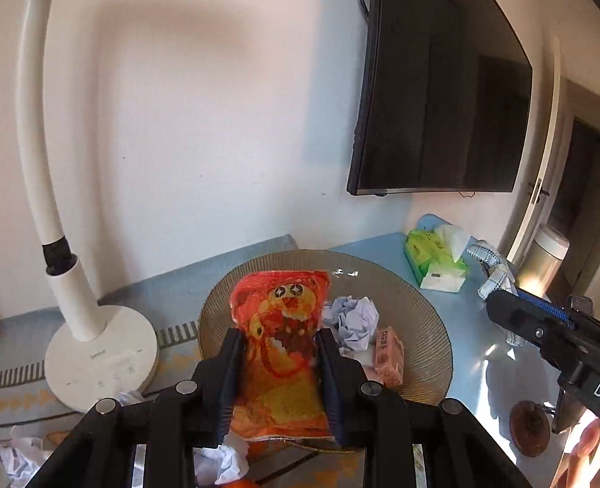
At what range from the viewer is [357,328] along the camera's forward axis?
0.269 meters

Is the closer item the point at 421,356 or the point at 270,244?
the point at 421,356

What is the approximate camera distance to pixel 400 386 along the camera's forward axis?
0.259 metres

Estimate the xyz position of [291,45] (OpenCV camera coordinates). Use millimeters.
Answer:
(-6, -271, 302)

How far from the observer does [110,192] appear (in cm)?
26.8

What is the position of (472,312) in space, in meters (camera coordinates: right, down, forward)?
(0.323, 0.118, 0.424)

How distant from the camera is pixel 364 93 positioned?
0.297 meters

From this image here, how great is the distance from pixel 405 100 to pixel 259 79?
19.7 centimetres

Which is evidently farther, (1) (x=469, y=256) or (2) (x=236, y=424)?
(1) (x=469, y=256)

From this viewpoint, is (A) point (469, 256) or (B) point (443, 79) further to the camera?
(A) point (469, 256)

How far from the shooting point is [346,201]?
507 millimetres

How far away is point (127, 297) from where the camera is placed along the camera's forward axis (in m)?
0.328

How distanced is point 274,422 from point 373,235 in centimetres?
56.0

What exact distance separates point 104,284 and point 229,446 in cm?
29.0

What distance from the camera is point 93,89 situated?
0.652ft

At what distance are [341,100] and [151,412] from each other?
445mm

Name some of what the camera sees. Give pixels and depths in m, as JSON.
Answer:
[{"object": "blue-covered table", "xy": [470, 327], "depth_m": 0.387}, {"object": "orange snack packet", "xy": [280, 325], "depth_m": 0.107}]

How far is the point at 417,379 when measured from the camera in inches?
9.98
